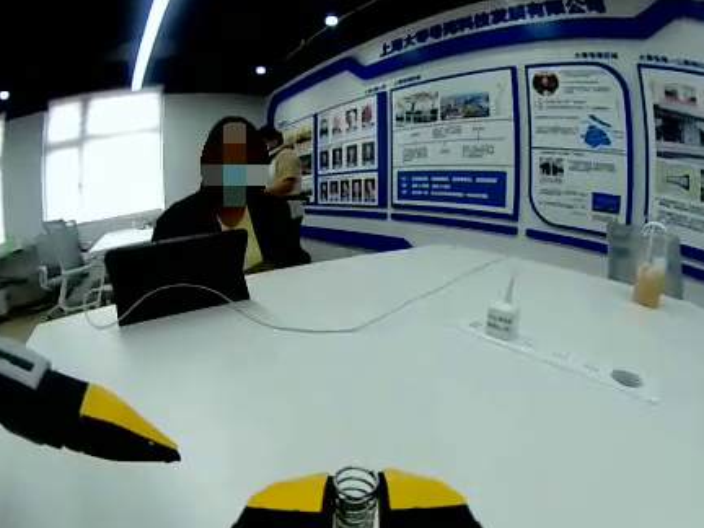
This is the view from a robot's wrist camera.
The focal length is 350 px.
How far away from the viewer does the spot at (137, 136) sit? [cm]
about 364.9 cm
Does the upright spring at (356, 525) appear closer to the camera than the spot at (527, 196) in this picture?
yes
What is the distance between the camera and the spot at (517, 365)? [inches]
about 12.6 in
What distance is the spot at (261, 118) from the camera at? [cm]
about 462.9 cm
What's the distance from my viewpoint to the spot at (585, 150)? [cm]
about 159.1 cm
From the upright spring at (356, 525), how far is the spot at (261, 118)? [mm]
about 5242 mm
